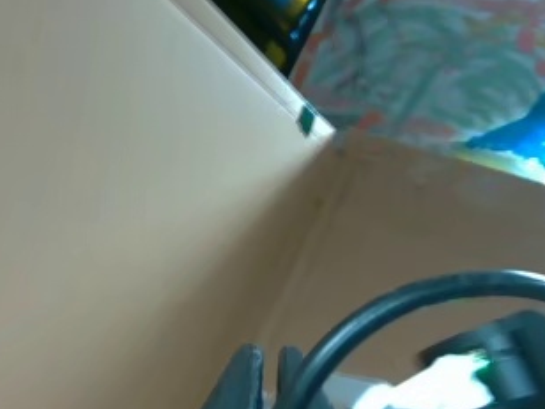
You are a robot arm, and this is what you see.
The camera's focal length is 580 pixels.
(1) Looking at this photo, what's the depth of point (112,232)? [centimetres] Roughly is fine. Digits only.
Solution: 70
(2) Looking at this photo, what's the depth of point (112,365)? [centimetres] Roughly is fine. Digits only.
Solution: 78
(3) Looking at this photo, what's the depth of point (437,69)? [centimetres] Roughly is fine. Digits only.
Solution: 287
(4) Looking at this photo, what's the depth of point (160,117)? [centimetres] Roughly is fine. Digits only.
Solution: 70
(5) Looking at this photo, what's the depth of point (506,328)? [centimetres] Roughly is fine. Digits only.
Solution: 27
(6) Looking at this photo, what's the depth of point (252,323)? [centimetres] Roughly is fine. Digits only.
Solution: 102
